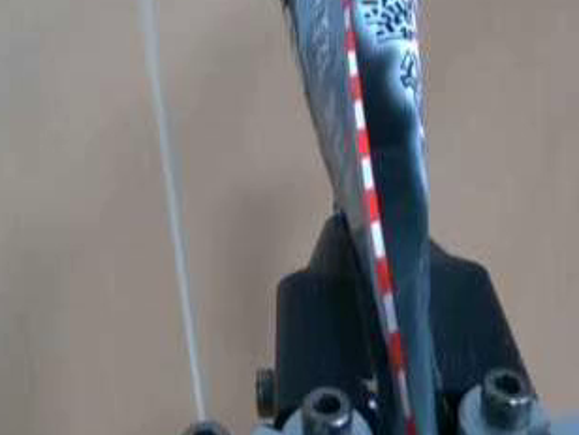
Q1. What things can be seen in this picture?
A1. A gripper with bolts, a shiny wrapper, a thin white strand and a tan surface.

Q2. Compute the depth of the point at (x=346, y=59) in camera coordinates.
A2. 11.6 centimetres

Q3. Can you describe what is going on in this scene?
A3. A black gripper with metal bolts is holding a shiny, crumpled wrapper that has a red and white striped edge. A thin white strand hangs or lies to the left of it. The background is a plain, blurry tan surface.

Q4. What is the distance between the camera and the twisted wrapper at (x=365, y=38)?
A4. 11.7 centimetres

